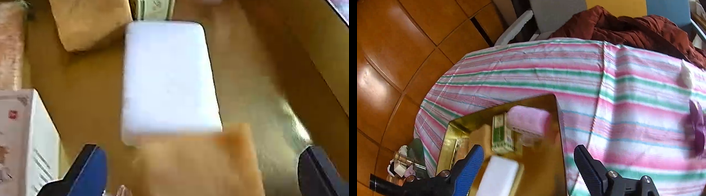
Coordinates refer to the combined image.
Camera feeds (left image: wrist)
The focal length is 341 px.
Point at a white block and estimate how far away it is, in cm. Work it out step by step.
Location: (168, 81)
Endpoints: (123, 84), (211, 71)
Apparent size = √((211 − 123)² + (84 − 71)²) = 89 px
Real size ≈ 5.8 cm
Depth = focal length × real size / apparent size = 341 × 5.8 / 89 = 22.2 cm
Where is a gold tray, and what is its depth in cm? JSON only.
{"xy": [314, 26], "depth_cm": 26.2}
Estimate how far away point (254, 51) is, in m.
0.27
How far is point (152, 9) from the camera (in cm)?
25.3
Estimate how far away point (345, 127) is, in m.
0.24
